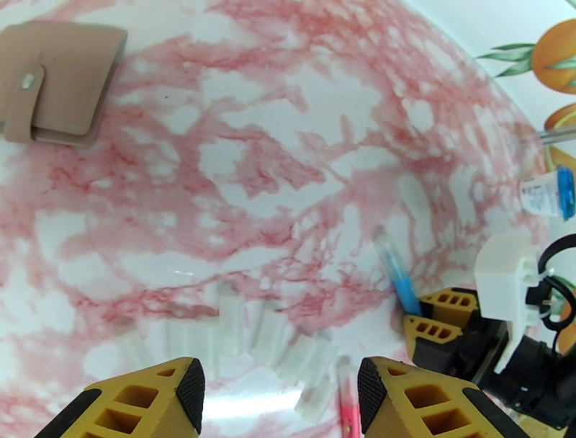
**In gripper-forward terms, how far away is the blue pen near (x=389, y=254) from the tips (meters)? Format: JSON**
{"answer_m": 0.145}

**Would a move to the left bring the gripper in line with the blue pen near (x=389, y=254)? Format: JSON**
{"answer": false}

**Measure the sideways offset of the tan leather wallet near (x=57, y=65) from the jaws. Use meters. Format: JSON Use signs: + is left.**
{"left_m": 0.135}

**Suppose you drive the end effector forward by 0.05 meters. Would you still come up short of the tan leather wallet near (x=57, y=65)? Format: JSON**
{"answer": true}

